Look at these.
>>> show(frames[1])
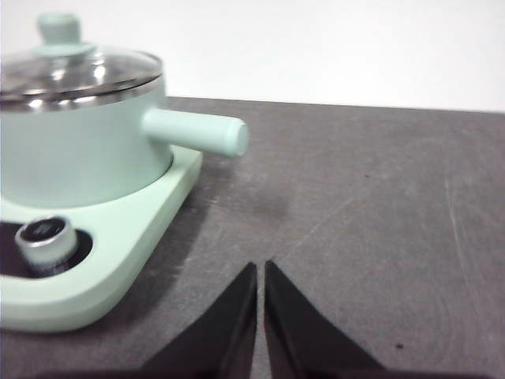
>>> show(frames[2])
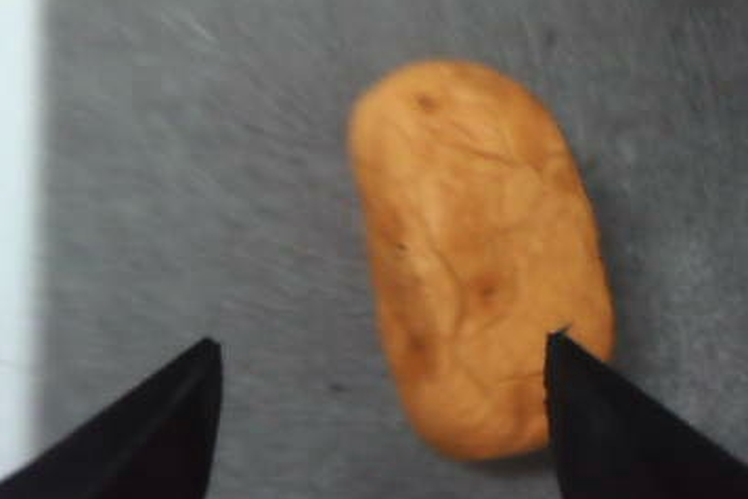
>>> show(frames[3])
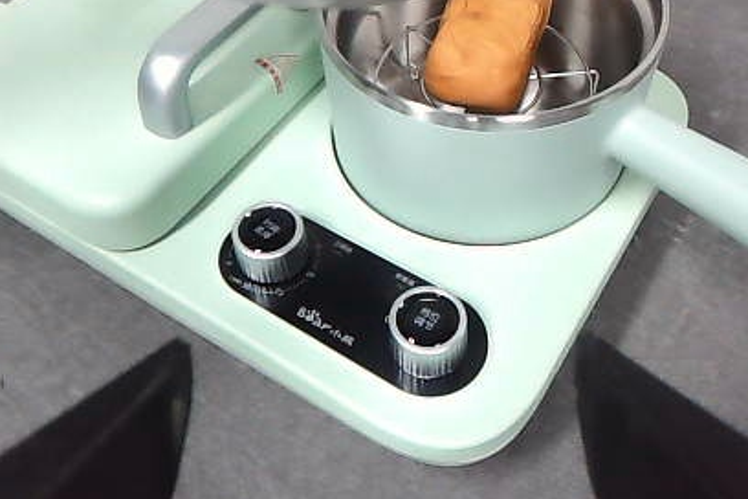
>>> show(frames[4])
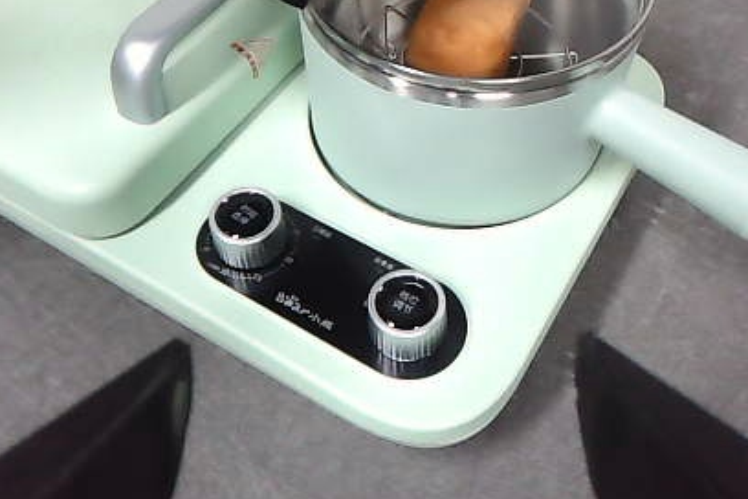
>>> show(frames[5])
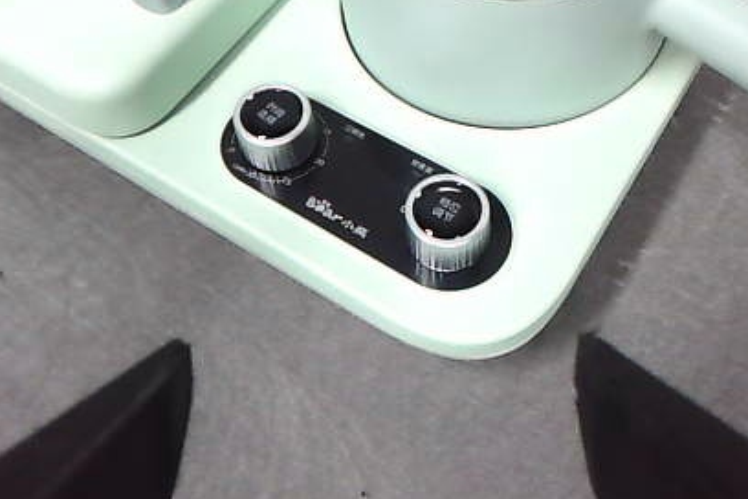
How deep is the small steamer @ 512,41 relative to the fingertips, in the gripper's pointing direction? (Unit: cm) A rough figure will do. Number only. 20
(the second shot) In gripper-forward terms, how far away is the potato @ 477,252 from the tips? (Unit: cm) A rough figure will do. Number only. 5
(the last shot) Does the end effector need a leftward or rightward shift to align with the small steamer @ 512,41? right
